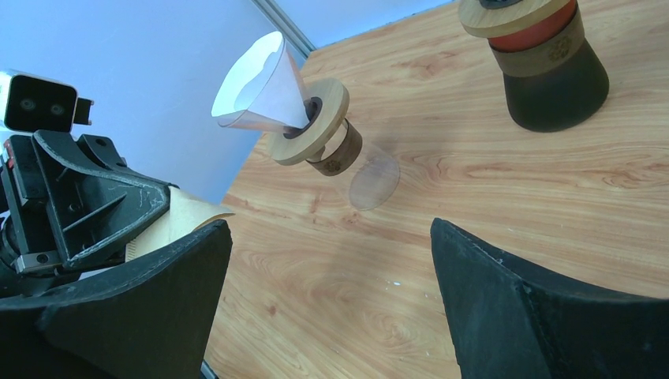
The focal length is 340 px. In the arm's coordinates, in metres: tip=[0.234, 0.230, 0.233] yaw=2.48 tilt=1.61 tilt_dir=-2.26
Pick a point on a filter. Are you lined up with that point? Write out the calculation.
Filter: pixel (180, 217)
Going straight down, the gripper lands at: (493, 353)
Error right in the picture ≈ -0.080 m
Error up in the picture ≈ 0.028 m
Picture right, in the arm's axes = (cos(yaw), sin(yaw)) = (cos(2.48), sin(2.48)) = (-0.789, 0.614)
Picture up, in the arm's axes = (-sin(yaw), cos(yaw)) = (-0.614, -0.789)
Move = error right · picture right + error up · picture up = -0.080 · (-0.789, 0.614) + 0.028 · (-0.614, -0.789) = (0.046, -0.071) m
New position = tip + move = (0.234, 0.230) + (0.046, -0.071) = (0.280, 0.159) m
Distance to move = √(0.046² + (-0.071)²) = 0.085 m
Lined up (within 0.02 m)? 0.085 ≥ 0.02, so no
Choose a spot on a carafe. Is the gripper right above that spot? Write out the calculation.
Carafe: pixel (552, 79)
Going straight down, the gripper lands at: (493, 353)
Error right in the picture ≈ 0.138 m
Error up in the picture ≈ 0.191 m
Picture right, in the arm's axes = (cos(yaw), sin(yaw)) = (cos(2.48), sin(2.48)) = (-0.789, 0.614)
Picture up, in the arm's axes = (-sin(yaw), cos(yaw)) = (-0.614, -0.789)
Move = error right · picture right + error up · picture up = 0.138 · (-0.789, 0.614) + 0.191 · (-0.614, -0.789) = (-0.226, -0.066) m
New position = tip + move = (0.234, 0.230) + (-0.226, -0.066) = (0.008, 0.164) m
Distance to move = √((-0.226)² + (-0.066)²) = 0.235 m
Lined up (within 0.02 m)? 0.235 ≥ 0.02, so no
